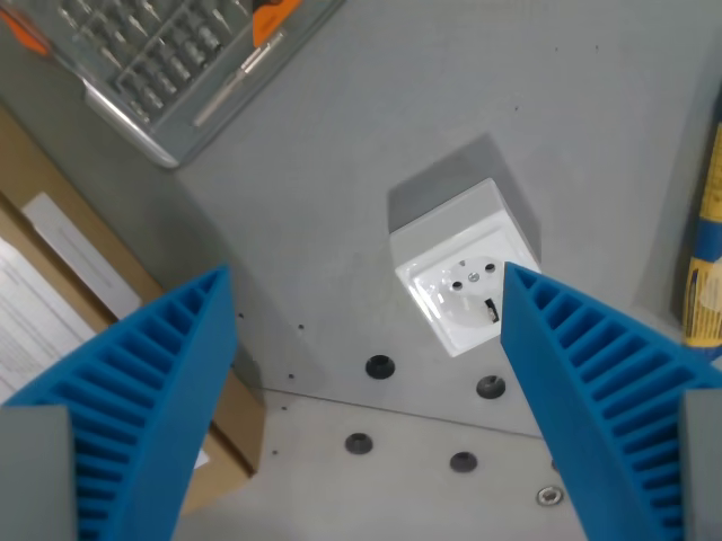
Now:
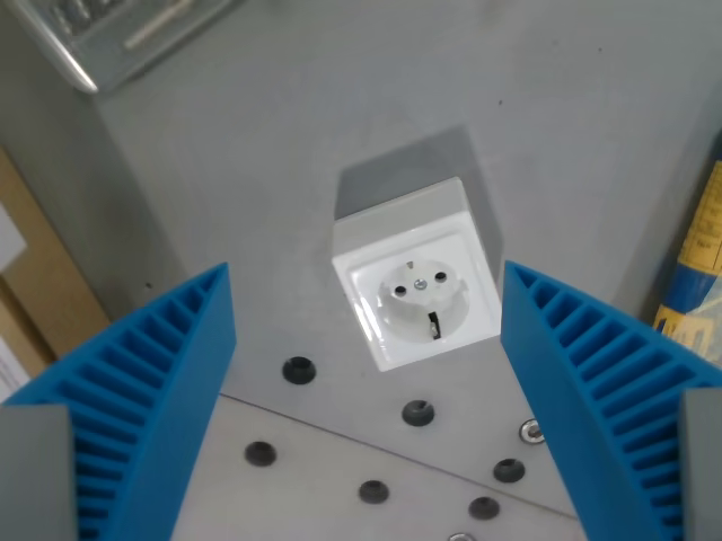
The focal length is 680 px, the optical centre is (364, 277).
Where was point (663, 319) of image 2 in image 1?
[696, 269]
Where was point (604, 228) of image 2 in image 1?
[628, 198]
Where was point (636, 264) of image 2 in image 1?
[664, 224]
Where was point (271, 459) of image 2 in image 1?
[368, 447]
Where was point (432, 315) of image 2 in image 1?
[488, 301]
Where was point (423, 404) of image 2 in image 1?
[494, 378]
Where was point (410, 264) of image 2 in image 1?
[462, 262]
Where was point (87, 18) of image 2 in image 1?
[160, 107]
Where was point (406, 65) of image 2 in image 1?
[429, 93]
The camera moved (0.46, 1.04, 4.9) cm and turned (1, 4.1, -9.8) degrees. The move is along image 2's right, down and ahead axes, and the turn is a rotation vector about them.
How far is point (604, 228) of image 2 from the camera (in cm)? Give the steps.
In image 1: (628, 198)
Lens distortion: small
Corrected for the turn = (628, 198) rotated by (-1, -4.1, 9.8) degrees = (582, 253)
Disparity in y = 253 − 228 = 25 px
Pixels from centre = 253 − 277 = -24 px
Depth = (focal length × move down − pixels from centre × move ahead) / disparity = (680 × 1.04 − (-24) × 4.9) / 25 = (707.2 − (-117.6)) / 25 = 824.8 / 25 = 33.0 cm
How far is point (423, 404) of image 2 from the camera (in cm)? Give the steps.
In image 1: (494, 378)
Lens distortion: small
Corrected for the turn = (494, 378) rotated by (-1, -4.1, 9.8) degrees = (425, 405)
Disparity in x = 425 − 423 = 2 px, too small to triangulate
Depth ≈ 37.5 cm
